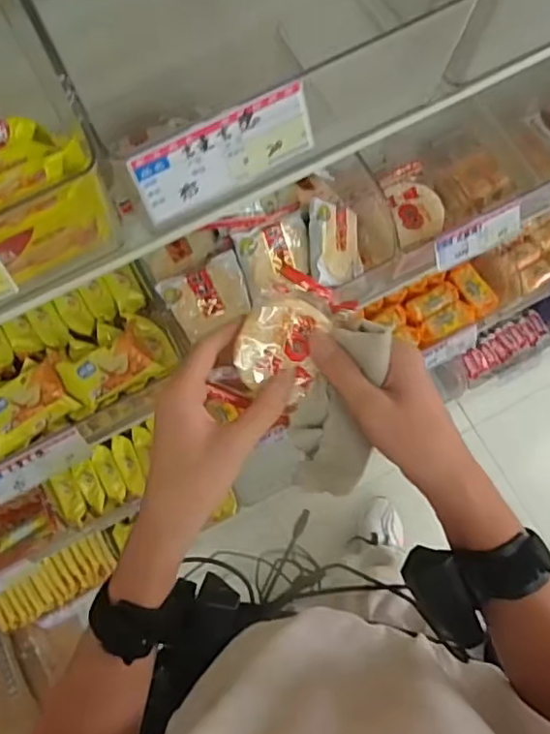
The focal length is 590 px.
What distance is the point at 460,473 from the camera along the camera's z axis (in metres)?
0.410

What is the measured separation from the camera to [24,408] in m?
0.580

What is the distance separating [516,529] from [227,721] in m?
0.230

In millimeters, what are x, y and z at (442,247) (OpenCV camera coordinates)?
(176, -128, 635)

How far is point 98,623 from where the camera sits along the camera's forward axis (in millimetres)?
385

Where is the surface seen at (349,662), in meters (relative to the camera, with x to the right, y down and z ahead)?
(0.054, 0.220, 0.446)

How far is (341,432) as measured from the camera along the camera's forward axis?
435 mm

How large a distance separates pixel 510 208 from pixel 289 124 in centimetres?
39.7

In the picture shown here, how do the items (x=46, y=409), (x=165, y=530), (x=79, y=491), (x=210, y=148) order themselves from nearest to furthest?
(x=210, y=148)
(x=165, y=530)
(x=46, y=409)
(x=79, y=491)

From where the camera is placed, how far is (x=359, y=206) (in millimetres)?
671

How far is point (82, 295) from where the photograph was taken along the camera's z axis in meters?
0.653

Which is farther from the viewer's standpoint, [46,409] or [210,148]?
[46,409]

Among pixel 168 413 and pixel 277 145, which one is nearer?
pixel 277 145

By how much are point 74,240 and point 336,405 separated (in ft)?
0.694

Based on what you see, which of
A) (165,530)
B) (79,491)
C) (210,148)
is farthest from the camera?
(79,491)

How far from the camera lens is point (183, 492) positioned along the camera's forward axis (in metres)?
0.373

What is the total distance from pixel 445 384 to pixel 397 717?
929 millimetres

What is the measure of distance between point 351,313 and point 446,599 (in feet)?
0.689

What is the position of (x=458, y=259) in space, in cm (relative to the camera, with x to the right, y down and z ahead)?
(19.6, -11.6, 64.5)

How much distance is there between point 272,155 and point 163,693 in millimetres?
574

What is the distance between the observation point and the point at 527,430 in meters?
2.605

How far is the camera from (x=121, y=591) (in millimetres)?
384

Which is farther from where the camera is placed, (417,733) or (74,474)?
(74,474)
